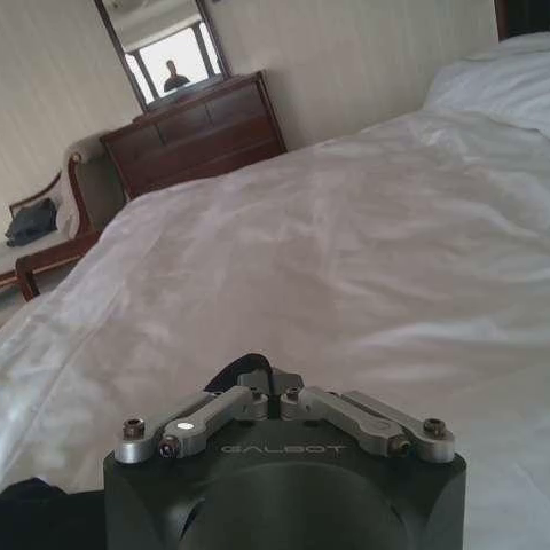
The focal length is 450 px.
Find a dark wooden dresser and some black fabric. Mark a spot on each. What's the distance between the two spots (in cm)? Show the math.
Dark wooden dresser: pixel (221, 131), depth ≈ 293.9 cm
Black fabric: pixel (33, 222), depth ≈ 322.1 cm
Offset across the image ≈ 148.3 cm
Depth offset = 322.1 - 293.9 = 28.2 cm
Straight-line distance = √(offset across the image² + depth offset²) = √(148.3² + 28.2²) = 151.0 cm
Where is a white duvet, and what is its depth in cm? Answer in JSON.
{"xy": [419, 262], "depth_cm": 58.5}
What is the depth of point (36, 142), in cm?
353.6
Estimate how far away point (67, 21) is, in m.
3.144
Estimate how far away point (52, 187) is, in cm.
359.9
